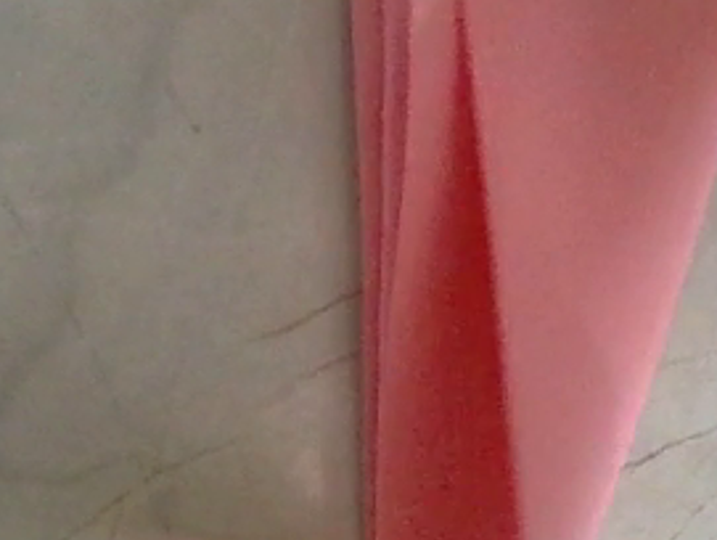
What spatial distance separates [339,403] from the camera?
82 millimetres

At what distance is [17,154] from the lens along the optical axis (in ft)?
0.219

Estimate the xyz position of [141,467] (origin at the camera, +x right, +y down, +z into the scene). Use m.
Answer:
(-0.015, 0.014, 0.074)

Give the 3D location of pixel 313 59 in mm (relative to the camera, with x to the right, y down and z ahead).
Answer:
(-3, -15, 76)

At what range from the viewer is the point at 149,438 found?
74mm

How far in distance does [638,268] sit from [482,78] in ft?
0.084

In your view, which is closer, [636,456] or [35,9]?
[35,9]

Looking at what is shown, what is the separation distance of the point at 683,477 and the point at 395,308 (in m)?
0.044

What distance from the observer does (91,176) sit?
0.228 feet

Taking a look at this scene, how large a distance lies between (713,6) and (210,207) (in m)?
0.051

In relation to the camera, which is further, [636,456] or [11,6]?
[636,456]

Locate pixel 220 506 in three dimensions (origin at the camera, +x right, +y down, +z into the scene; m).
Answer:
(-0.010, 0.018, 0.078)

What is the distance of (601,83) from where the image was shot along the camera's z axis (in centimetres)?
8.9

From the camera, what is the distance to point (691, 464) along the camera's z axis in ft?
0.349

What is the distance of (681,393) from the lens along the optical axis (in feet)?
0.340

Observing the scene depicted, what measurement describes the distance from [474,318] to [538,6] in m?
0.025

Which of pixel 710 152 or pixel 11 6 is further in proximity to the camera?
pixel 710 152

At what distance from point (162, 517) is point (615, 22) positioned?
0.178ft

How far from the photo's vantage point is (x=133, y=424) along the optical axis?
73 mm

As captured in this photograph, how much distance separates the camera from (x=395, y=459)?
0.083 metres
